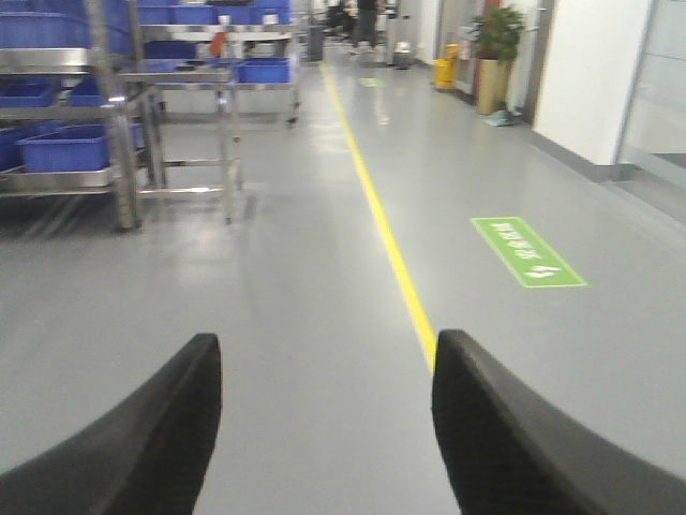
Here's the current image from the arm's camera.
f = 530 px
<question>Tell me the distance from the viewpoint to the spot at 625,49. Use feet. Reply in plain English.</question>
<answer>Maybe 10.4 ft.</answer>
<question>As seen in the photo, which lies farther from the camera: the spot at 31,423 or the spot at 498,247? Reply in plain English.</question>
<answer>The more distant is the spot at 498,247.</answer>
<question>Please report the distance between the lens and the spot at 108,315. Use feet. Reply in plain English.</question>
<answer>About 6.6 ft.</answer>
